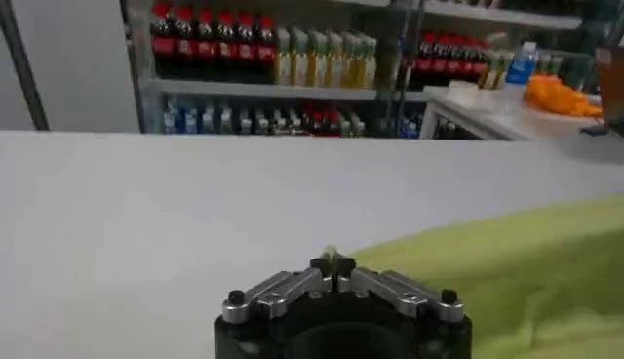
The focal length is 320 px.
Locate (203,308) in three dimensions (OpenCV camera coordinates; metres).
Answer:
(-0.091, 0.104, 0.266)

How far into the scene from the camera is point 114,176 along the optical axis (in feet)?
1.429

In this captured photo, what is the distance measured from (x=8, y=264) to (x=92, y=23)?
1.689 metres

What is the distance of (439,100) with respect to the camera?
117.2cm

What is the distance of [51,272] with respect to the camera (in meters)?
0.283

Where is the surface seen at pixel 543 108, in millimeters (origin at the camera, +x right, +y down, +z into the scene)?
(808, -263, 1119)

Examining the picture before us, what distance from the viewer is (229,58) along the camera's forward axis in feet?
3.933

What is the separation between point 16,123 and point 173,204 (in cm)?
190.3

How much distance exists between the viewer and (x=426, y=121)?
131.0 cm

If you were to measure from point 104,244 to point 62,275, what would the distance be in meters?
0.045

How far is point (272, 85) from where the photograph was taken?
4.129 ft

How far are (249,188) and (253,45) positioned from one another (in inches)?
36.86

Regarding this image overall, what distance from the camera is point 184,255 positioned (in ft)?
1.047

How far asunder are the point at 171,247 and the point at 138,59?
38.85 inches

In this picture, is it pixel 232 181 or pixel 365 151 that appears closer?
pixel 232 181

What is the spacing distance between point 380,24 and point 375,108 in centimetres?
34.0

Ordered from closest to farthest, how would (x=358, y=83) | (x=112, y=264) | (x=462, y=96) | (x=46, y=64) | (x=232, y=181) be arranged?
(x=112, y=264), (x=232, y=181), (x=462, y=96), (x=358, y=83), (x=46, y=64)

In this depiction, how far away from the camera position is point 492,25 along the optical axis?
1700 mm

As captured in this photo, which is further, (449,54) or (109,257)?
(449,54)

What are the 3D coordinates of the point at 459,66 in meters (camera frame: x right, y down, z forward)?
(0.660, -0.527, 1.441)

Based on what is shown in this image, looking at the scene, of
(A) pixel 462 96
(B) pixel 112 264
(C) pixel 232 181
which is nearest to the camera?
(B) pixel 112 264

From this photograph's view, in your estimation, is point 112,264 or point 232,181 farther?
point 232,181

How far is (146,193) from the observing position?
40.8cm
